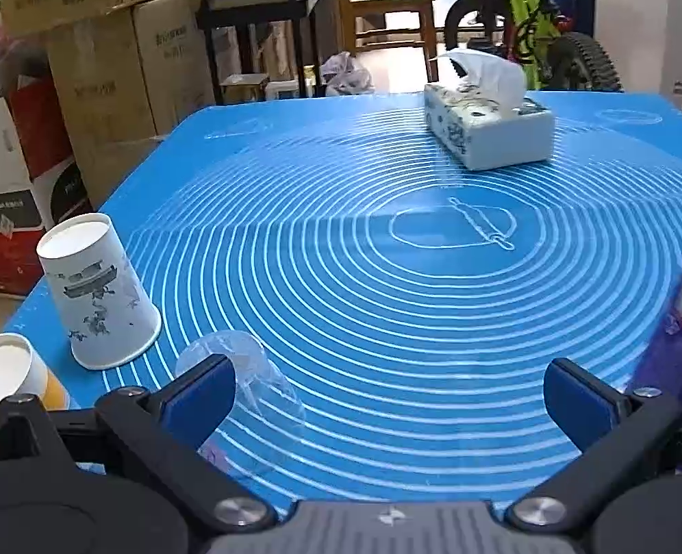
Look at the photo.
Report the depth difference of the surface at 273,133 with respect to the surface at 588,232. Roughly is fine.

0.22 m

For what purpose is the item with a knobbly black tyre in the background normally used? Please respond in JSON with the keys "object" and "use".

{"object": "bicycle", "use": "riding"}

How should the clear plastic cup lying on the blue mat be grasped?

It should be gripped gently, as thin plastic can be crushed easily.

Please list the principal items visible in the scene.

Cups, tissue box, blue mat, cardboard boxes, bicycle

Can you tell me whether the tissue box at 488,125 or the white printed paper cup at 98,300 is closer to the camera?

the white printed paper cup

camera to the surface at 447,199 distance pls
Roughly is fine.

0.40 m

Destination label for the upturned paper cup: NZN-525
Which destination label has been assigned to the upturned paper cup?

The assigned destination label is NZN-525.

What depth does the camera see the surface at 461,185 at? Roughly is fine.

0.42 m

